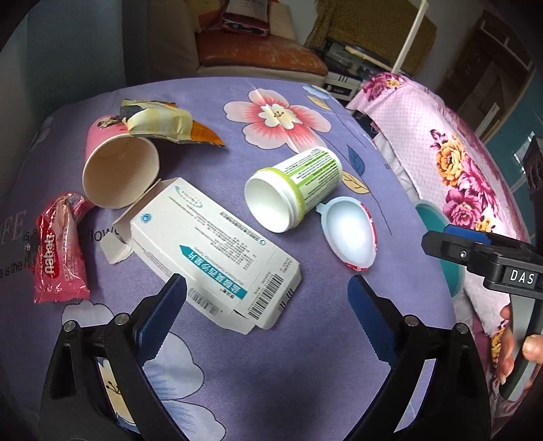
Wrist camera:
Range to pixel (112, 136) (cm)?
11.5 cm
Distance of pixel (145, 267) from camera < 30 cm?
yes
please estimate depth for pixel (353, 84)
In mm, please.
1149 mm
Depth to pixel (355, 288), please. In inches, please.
3.9 in
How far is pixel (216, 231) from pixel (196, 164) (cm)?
9.3 cm
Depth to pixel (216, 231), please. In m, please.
0.155 m
